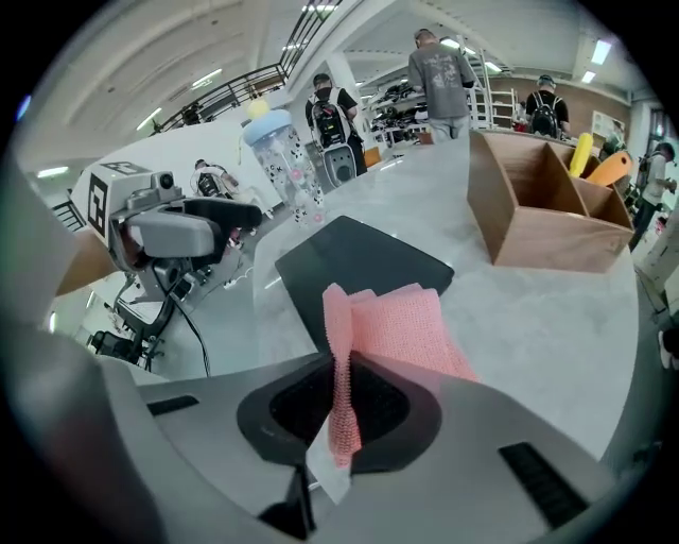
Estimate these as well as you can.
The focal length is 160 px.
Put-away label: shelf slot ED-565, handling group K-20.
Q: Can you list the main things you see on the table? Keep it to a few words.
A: Bottle, dark board, cloth, compartmented box
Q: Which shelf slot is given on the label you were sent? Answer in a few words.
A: ED-565
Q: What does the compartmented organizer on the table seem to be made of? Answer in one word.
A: Wood
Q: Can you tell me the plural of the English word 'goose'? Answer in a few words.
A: Geese
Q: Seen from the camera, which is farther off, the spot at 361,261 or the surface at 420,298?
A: spot at 361,261
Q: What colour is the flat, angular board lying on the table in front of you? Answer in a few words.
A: Black or dark grey
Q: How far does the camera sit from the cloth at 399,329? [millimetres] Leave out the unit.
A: 126
